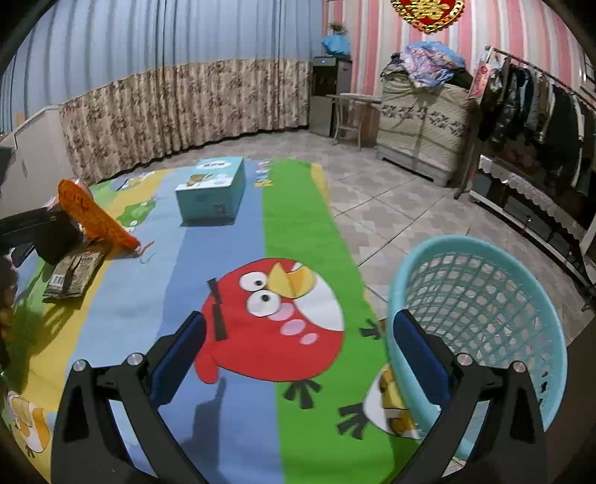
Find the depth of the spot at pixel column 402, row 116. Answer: 61.6 inches.
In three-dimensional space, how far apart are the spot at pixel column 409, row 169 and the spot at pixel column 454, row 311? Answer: 74.5 inches.
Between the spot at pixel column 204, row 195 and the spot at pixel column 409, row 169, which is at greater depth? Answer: The spot at pixel column 409, row 169.
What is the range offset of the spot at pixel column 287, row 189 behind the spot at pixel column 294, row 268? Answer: 4.8 inches.
